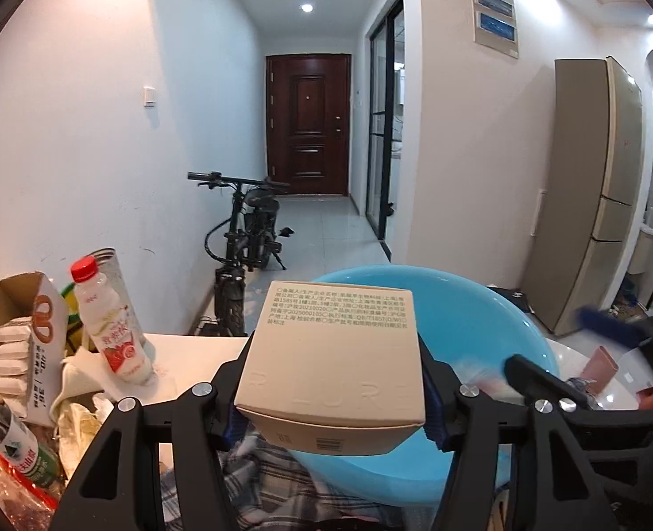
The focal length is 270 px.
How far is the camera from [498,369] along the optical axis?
0.872 ft

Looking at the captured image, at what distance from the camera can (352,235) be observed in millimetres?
2692

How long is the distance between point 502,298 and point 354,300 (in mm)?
288

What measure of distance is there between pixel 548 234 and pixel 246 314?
1990mm

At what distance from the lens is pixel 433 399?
73 mm

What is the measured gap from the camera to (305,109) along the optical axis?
3.30 meters

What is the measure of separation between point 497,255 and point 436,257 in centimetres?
46.4

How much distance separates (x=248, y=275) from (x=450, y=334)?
1.83m

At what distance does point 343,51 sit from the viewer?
2.87m

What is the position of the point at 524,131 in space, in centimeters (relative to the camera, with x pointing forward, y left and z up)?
(113.0, -115.1, 78.9)

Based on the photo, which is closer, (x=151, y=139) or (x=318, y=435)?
(x=318, y=435)

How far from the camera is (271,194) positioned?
5.482ft

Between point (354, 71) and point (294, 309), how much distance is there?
387.9 centimetres

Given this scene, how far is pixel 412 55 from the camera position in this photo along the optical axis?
108.6 cm

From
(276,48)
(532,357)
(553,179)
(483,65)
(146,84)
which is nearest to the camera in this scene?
(532,357)

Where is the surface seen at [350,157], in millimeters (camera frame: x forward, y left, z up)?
(3631, -333, 1524)

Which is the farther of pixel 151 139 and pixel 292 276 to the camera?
pixel 292 276

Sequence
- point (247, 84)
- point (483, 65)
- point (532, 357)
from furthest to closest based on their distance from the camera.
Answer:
point (247, 84)
point (483, 65)
point (532, 357)

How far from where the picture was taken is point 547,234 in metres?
1.32

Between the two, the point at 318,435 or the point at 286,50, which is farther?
the point at 286,50

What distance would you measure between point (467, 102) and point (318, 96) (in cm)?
272.1

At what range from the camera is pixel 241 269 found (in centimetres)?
122.3

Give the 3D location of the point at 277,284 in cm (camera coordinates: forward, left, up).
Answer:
(10.6, 1.9, -0.7)
